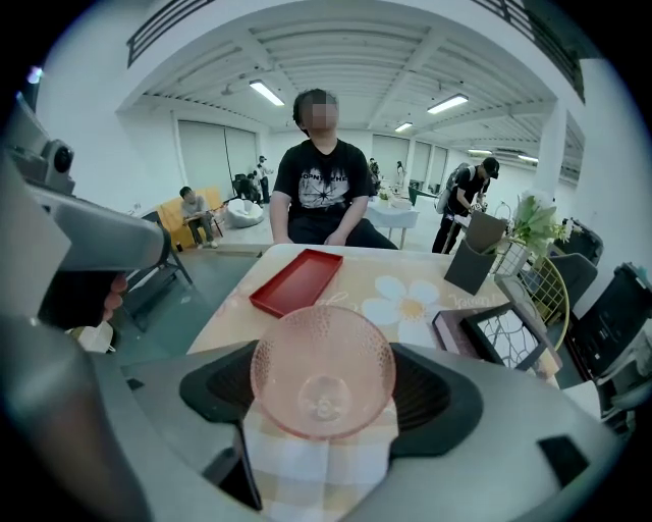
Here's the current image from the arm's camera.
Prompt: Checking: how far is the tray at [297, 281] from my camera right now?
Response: The depth of the tray at [297, 281] is 30.2 centimetres.

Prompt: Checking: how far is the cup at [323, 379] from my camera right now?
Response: The depth of the cup at [323, 379] is 7.9 centimetres.

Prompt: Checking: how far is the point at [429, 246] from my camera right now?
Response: The depth of the point at [429, 246] is 235.0 centimetres.

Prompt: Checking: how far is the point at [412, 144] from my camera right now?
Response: The depth of the point at [412, 144] is 410.0 centimetres.

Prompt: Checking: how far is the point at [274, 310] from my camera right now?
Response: The depth of the point at [274, 310] is 22.7 centimetres.

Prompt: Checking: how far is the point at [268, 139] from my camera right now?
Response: The depth of the point at [268, 139] is 394.2 centimetres.

